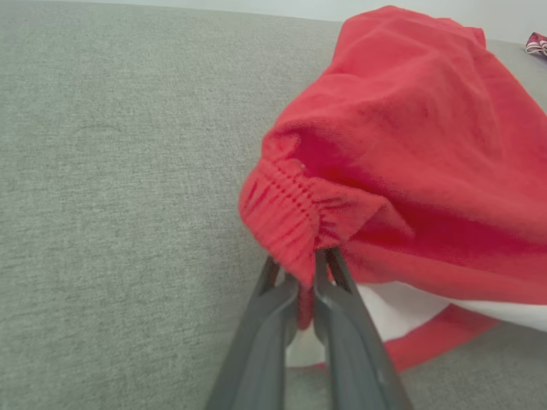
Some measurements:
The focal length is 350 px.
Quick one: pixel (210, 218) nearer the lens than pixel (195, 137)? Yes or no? Yes
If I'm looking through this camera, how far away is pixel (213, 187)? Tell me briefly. Close to 17.1 centimetres.
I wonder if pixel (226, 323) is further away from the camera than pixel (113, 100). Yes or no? No
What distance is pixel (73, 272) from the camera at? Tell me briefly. It's 13.3 centimetres away.
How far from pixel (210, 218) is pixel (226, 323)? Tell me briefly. Looks like 5.0 centimetres.
